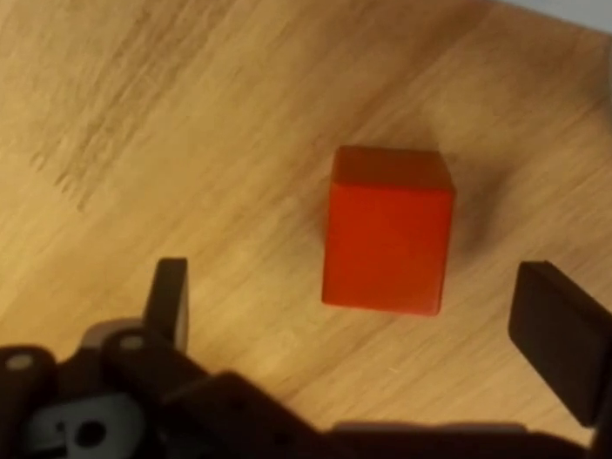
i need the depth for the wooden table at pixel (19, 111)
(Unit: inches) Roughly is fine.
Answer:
8
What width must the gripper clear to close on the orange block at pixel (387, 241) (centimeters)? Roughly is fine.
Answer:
3
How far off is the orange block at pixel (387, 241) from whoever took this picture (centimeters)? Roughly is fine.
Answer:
15
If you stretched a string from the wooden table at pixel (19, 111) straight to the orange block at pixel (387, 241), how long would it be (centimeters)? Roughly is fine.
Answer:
12
